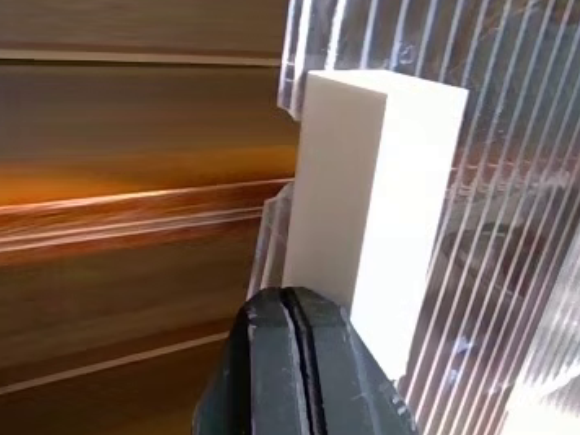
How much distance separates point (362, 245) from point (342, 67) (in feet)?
0.126

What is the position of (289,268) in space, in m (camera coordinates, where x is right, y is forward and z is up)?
(0.000, 0.113, -0.009)

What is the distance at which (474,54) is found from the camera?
162 mm

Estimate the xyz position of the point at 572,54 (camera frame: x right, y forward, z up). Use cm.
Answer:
(8.1, 19.6, 4.6)

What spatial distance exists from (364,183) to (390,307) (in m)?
0.024

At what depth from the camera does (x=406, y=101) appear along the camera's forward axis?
0.100m

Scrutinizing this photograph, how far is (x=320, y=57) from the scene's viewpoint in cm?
11.8

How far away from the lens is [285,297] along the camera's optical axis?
0.337 ft

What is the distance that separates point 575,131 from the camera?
0.215m

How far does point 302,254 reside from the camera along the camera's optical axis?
0.360 ft

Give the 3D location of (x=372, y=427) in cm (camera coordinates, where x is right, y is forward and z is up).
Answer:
(0.9, 7.1, -2.3)

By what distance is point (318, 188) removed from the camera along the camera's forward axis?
0.349ft

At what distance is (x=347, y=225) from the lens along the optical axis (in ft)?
0.335

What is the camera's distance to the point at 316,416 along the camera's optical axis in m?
0.072

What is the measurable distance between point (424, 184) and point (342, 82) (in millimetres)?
21
